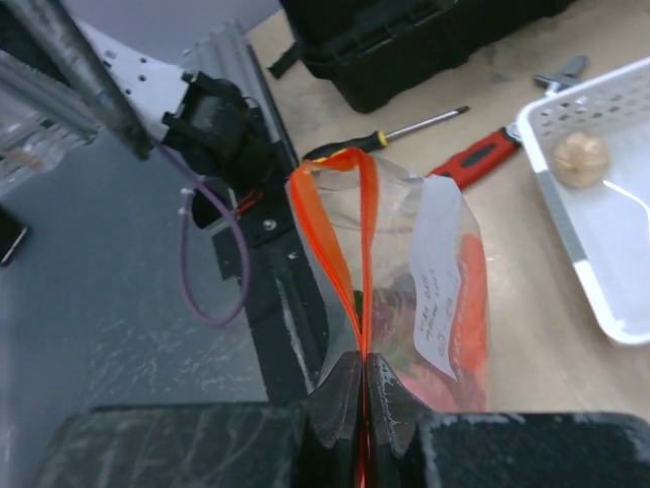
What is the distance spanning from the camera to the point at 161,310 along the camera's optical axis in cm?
56.7

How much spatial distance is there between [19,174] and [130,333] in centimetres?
44.7

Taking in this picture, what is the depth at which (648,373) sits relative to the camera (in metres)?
0.324

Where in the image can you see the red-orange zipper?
[336,219]

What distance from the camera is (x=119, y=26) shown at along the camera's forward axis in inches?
26.74

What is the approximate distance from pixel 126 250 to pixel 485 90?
1.673 ft

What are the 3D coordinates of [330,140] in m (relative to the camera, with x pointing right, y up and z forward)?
(0.008, 0.128, 0.551)

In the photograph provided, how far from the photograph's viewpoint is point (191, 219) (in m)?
0.600

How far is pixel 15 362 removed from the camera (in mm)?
654

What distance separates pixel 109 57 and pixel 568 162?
418 mm

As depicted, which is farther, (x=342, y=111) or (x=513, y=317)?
(x=342, y=111)

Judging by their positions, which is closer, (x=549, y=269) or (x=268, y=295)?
(x=549, y=269)

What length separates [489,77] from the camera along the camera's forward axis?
0.482 m

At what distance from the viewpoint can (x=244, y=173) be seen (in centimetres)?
52.9

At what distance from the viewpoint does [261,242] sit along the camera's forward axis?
53.3cm

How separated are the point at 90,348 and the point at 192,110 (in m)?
0.351

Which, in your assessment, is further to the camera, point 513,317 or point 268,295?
point 268,295

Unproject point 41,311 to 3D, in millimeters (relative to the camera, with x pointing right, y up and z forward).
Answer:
(-404, -97, 670)
